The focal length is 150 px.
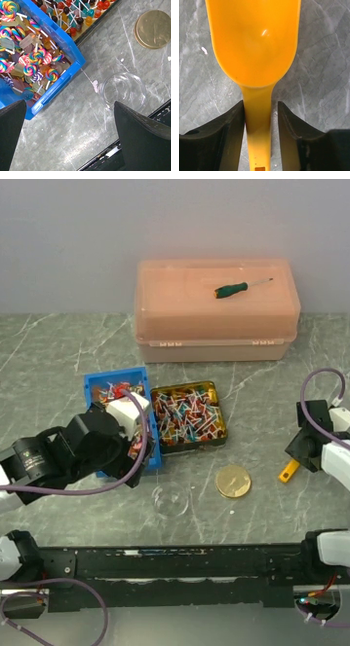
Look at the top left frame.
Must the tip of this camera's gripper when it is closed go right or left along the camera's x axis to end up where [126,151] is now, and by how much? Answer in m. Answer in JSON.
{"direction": "right", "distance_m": 0.046}

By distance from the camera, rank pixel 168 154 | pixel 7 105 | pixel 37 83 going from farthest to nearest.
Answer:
pixel 37 83 → pixel 7 105 → pixel 168 154

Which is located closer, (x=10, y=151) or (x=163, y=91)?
(x=10, y=151)

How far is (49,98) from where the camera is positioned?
292mm

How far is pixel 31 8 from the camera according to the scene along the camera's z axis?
22.7cm

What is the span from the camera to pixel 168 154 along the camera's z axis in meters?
0.064

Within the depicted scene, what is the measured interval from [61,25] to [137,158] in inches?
11.53

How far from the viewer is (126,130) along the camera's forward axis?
0.376 feet

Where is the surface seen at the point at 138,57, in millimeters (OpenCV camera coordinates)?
(117, -63, 350)

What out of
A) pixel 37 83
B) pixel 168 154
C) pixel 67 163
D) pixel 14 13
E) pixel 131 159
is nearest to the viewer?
pixel 168 154

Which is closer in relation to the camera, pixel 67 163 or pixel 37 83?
pixel 37 83

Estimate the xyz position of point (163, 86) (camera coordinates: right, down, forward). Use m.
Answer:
(0.174, 0.003, 0.353)

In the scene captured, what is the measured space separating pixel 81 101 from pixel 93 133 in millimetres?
74

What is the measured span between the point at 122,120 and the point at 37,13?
19.8 centimetres

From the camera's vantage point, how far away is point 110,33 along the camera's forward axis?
34.7cm

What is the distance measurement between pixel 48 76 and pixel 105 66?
0.132 metres

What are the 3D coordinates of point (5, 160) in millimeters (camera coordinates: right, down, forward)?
(-57, 53, 104)

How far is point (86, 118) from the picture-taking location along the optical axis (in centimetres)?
34.0

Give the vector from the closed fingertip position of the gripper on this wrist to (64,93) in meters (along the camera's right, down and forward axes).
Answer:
(-0.031, 0.000, 0.189)

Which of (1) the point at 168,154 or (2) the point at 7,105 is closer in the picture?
(1) the point at 168,154

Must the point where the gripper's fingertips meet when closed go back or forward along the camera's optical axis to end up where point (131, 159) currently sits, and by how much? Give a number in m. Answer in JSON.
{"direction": "back", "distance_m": 0.043}

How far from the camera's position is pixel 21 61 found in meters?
0.285

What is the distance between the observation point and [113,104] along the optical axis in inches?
13.55

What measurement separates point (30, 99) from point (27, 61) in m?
0.072

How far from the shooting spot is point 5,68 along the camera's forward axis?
10.42 inches

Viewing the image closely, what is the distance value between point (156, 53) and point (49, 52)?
235 millimetres

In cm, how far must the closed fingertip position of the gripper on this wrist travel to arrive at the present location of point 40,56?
16.6
